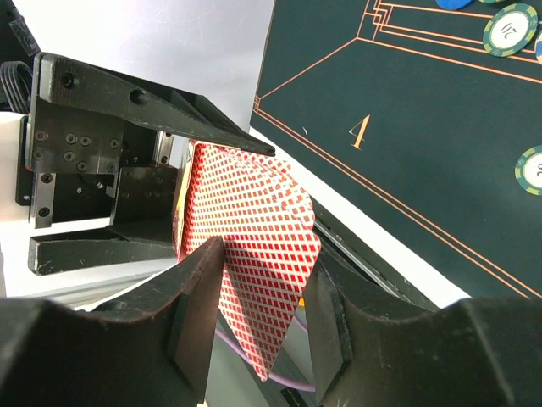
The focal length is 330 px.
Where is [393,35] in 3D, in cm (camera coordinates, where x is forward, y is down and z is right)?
(36.8, -18.6, 13.8)

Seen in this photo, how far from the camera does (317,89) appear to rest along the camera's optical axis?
482 millimetres

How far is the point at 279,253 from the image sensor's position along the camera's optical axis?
11.1 cm

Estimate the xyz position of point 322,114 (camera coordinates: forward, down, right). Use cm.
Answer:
(47.7, -12.5, 7.6)

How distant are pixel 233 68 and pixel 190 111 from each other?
1.476 feet

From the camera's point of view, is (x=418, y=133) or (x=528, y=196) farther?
(x=418, y=133)

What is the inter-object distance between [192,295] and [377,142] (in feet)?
1.180

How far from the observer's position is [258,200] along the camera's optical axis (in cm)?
12.0

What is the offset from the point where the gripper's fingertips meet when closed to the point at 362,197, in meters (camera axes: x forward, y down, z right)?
(0.275, -0.024, 0.122)

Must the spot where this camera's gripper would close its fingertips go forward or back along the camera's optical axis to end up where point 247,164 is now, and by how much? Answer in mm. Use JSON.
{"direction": "back", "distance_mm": 18}

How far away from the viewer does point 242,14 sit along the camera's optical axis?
22.48 inches

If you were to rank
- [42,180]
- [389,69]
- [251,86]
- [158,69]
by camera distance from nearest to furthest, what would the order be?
1. [42,180]
2. [389,69]
3. [158,69]
4. [251,86]

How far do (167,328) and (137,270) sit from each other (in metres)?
0.704

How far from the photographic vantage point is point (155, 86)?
20.8 cm

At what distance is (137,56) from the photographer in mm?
536

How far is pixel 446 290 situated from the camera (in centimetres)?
33.9

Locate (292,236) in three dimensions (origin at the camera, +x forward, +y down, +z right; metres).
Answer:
(0.107, 0.011, 0.008)

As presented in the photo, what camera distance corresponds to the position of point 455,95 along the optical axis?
1.038 feet

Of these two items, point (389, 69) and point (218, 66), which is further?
point (218, 66)

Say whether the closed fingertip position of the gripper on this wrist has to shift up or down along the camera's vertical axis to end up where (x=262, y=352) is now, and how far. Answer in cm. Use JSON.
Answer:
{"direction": "down", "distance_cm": 3.3}

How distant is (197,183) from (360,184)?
0.300 m

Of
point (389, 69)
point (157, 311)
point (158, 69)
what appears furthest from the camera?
point (158, 69)

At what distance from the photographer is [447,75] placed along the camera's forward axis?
320mm

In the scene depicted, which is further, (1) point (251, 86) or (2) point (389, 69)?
(1) point (251, 86)

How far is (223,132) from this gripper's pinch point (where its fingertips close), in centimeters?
7.6

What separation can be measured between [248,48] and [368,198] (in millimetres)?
371

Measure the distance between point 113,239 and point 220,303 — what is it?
3.76 inches
